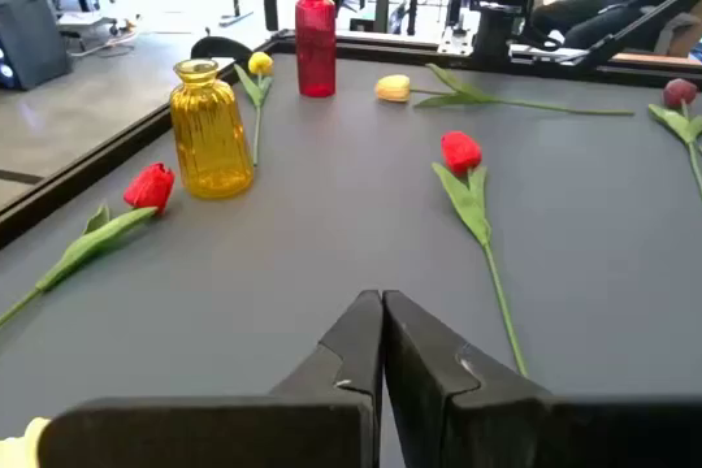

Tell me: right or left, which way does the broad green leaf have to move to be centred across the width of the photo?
right
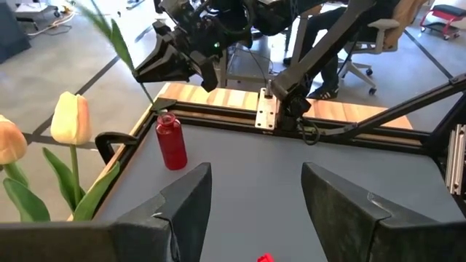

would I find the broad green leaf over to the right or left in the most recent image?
left
